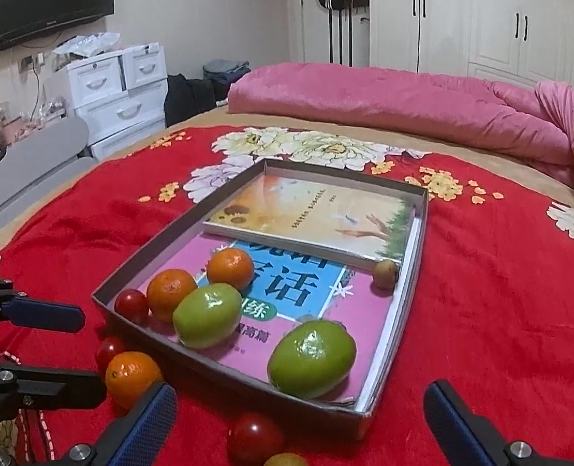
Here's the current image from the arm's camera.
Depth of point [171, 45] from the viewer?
about 1.836 meters

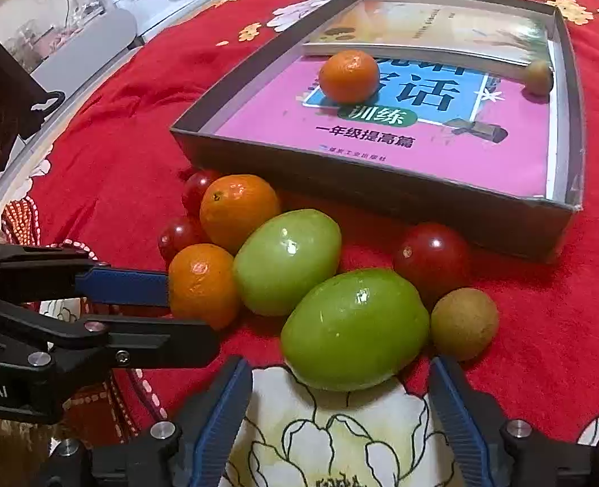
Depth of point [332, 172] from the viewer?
about 0.152 meters

